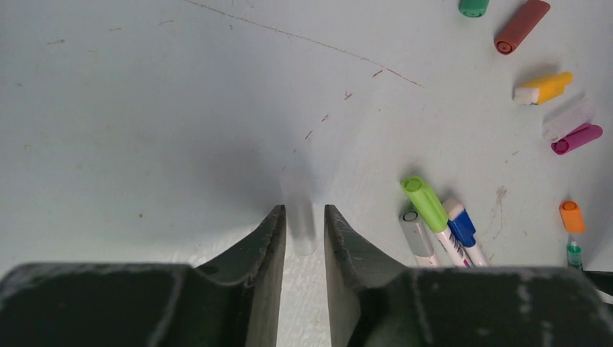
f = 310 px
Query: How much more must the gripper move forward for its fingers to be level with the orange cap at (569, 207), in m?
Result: 0.056m.
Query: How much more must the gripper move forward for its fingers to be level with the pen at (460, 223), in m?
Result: 0.016m.
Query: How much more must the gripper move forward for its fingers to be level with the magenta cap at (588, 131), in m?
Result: 0.083m.
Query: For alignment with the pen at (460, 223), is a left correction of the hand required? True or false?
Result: False.
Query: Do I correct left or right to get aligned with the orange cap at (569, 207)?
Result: Right.
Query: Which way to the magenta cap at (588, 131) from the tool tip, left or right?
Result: Right.
